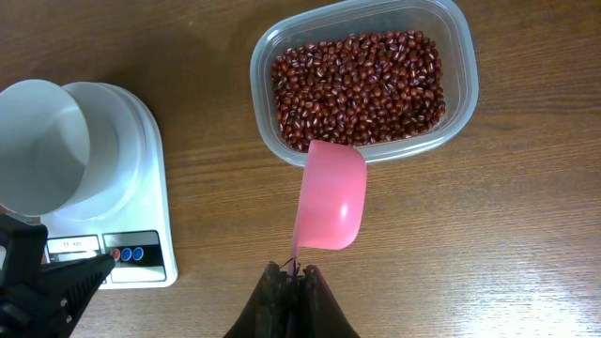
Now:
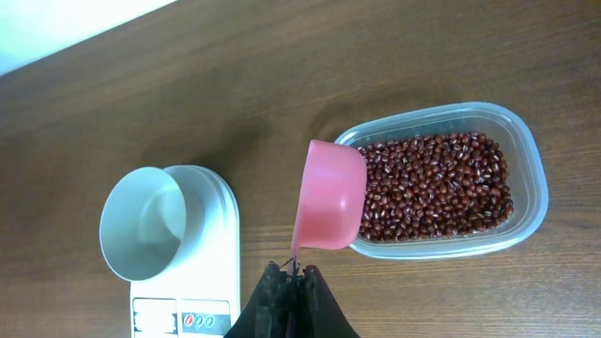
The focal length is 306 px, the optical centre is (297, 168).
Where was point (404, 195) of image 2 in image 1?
[337, 101]
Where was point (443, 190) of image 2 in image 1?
[377, 93]
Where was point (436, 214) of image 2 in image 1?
[370, 119]
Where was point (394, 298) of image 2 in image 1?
hidden
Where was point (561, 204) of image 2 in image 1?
[488, 107]
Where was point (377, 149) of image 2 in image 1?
[309, 52]
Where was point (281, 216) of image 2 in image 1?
[209, 137]
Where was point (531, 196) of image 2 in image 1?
[463, 92]
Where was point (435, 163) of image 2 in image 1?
[370, 64]
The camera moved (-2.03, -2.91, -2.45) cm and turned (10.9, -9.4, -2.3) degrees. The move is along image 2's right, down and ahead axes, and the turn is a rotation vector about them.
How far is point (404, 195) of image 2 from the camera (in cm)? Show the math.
In image 1: (337, 101)
Lens distortion: small
Without the rotation = (337, 101) rotated by (-10.9, 9.4, 2.3) degrees = (390, 162)
Shift in y = 162 - 195 = -33 px
Pixels from centre = 162 - 168 = -6 px
Depth = (focal length * move down - pixels from centre * move ahead) / shift = (306 * (-2.91) - (-6) * (-2.45)) / (-33) = (-890.46 - 14.7) / (-33) = -905.16 / (-33) = 27.4 cm
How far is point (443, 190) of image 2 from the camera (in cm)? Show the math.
In image 1: (377, 93)
Lens distortion: small
Without the rotation = (377, 93) rotated by (-10.9, 9.4, 2.3) degrees = (433, 155)
Shift in y = 155 - 190 = -35 px
Pixels from centre = 155 - 168 = -13 px
Depth = (focal length * move down - pixels from centre * move ahead) / shift = (306 * (-2.91) - (-13) * (-2.45)) / (-35) = (-890.46 - 31.85) / (-35) = -922.31 / (-35) = 26.4 cm
